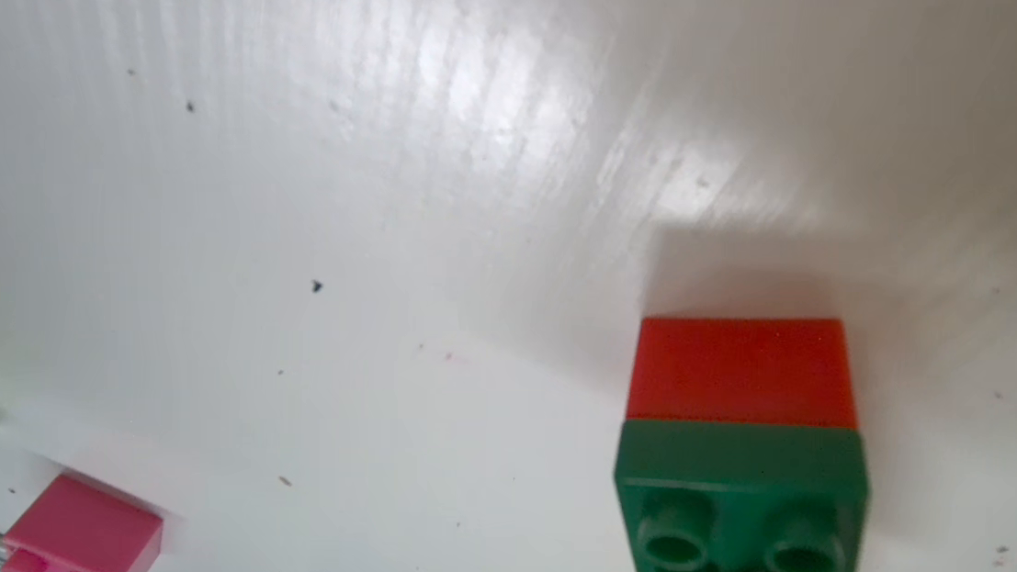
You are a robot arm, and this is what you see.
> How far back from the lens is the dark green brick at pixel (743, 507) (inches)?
3.2 in
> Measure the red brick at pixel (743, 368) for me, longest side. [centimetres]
3.1 cm
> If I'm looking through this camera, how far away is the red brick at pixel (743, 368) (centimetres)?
9.2 cm
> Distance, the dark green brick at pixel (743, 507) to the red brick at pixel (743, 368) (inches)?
0.8 in
